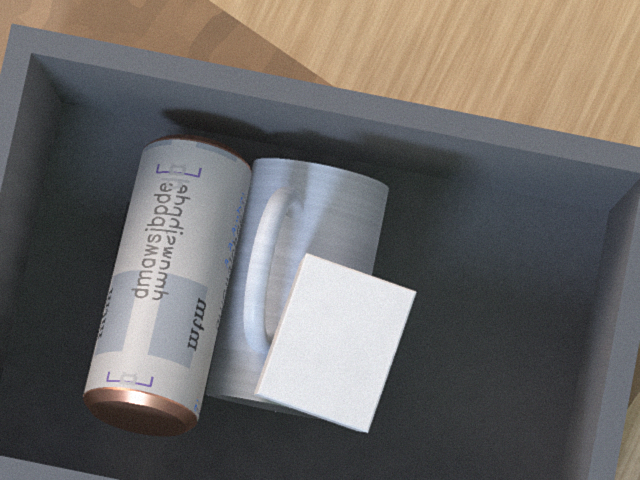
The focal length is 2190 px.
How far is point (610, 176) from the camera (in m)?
0.990
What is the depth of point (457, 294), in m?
1.078
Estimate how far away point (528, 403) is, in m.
1.071
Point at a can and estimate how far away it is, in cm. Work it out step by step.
Location: (168, 286)
Edge pixels: (135, 432), (200, 137)
Size in pixels = sqrt((200 - 135)^2 + (432 - 137)^2) = 302 px
Real size ≈ 14.0 cm
Distance = focal length * real size / size in pixels = 2190 * 14.0 / 302 = 101.5 cm
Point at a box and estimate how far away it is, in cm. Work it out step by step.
Location: (335, 343)
Edge pixels: (310, 414), (360, 272)
Size in pixels = sqrt((360 - 310)^2 + (414 - 272)^2) = 151 px
Real size ≈ 6.5 cm
Distance = focal length * real size / size in pixels = 2190 * 6.5 / 151 = 94.3 cm
